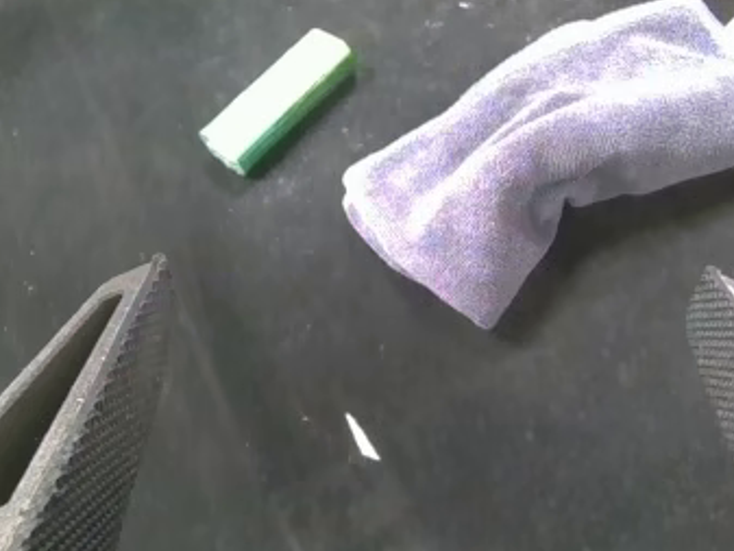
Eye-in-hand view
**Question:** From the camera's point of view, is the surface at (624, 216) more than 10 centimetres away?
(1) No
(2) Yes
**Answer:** (2) Yes

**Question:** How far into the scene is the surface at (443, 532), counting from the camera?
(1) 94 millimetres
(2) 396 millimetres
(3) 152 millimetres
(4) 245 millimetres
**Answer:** (4) 245 millimetres

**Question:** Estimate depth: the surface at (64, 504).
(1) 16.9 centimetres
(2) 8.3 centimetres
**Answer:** (2) 8.3 centimetres

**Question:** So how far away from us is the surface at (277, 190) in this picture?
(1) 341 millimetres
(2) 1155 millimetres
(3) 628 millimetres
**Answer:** (1) 341 millimetres

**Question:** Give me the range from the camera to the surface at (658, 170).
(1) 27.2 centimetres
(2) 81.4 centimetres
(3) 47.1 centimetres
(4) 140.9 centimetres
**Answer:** (1) 27.2 centimetres

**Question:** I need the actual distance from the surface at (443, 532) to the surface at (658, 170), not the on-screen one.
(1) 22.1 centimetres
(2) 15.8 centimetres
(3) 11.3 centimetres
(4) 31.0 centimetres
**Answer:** (2) 15.8 centimetres

